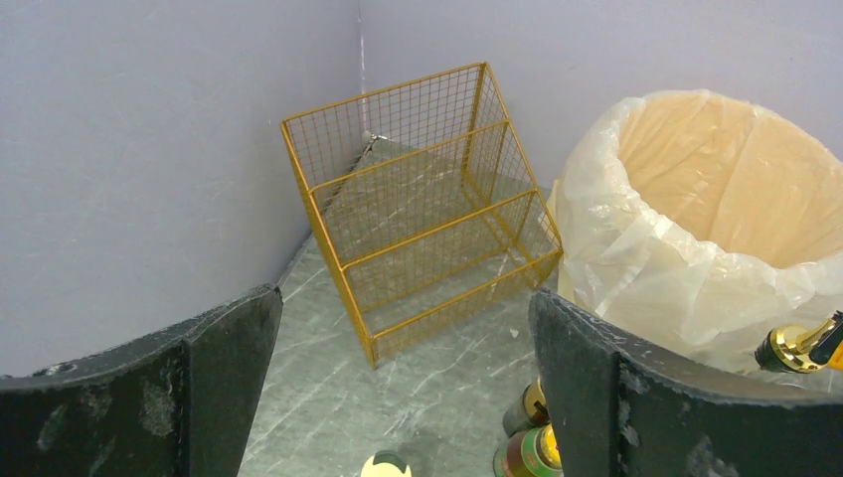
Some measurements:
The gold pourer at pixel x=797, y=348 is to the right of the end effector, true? Yes.
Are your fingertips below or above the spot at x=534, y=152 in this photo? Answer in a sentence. In the photo, the fingertips are below the spot at x=534, y=152.
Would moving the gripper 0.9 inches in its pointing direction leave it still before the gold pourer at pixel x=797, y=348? Yes.
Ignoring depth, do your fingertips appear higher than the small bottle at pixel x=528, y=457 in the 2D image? Yes.
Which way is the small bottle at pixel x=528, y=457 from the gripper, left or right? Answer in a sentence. To grasp the small bottle at pixel x=528, y=457, the jaws have to slide right.
